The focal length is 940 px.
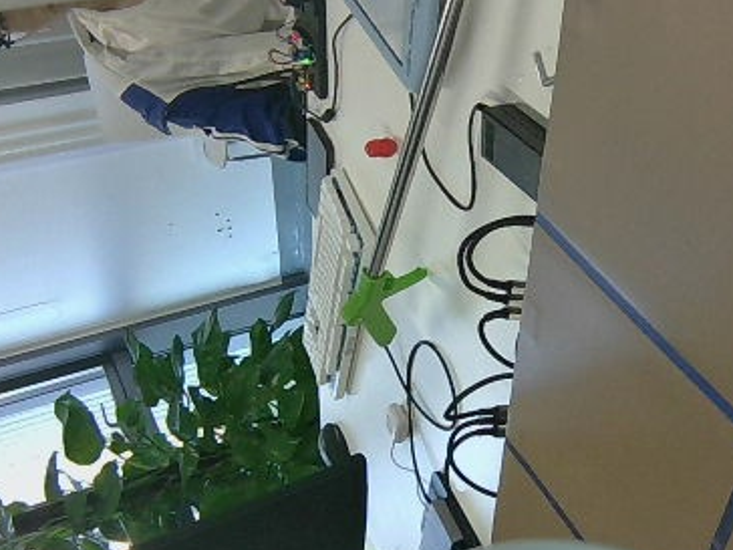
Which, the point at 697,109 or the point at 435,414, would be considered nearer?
the point at 697,109

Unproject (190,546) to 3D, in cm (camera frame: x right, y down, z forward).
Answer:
(-17.8, 27.7, 96.7)

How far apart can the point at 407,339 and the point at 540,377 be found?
0.49 metres

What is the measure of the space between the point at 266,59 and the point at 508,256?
799mm

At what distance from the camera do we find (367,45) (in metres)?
1.07

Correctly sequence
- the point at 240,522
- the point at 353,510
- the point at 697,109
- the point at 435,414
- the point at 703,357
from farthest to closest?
the point at 435,414
the point at 353,510
the point at 240,522
the point at 703,357
the point at 697,109

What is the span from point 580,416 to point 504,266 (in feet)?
0.68

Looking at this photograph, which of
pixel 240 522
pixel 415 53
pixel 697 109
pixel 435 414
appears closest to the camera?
pixel 697 109

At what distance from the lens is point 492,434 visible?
0.91 metres

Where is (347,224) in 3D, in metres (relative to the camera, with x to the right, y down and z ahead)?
(-0.024, -0.065, 1.229)

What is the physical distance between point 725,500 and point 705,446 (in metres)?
0.04

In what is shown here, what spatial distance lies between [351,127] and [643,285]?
68.1cm

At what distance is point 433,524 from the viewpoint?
1.21 m

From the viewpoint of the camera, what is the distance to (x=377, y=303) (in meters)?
1.04

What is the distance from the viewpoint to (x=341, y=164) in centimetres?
126.3

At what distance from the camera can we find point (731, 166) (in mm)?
470

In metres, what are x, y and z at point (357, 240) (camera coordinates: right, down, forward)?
(-0.011, -0.044, 1.217)

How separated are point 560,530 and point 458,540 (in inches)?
15.88

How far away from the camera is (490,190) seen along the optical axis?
877 mm

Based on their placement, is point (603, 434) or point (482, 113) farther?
point (482, 113)

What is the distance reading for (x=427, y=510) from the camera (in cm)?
124.2

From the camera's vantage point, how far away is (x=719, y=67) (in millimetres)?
461
